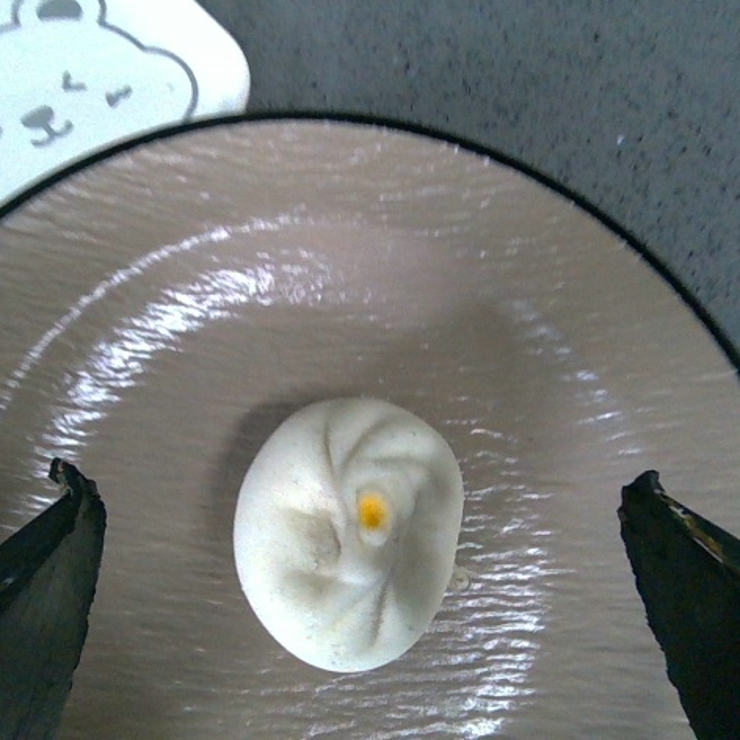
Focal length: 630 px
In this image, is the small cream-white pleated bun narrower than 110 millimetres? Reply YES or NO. YES.
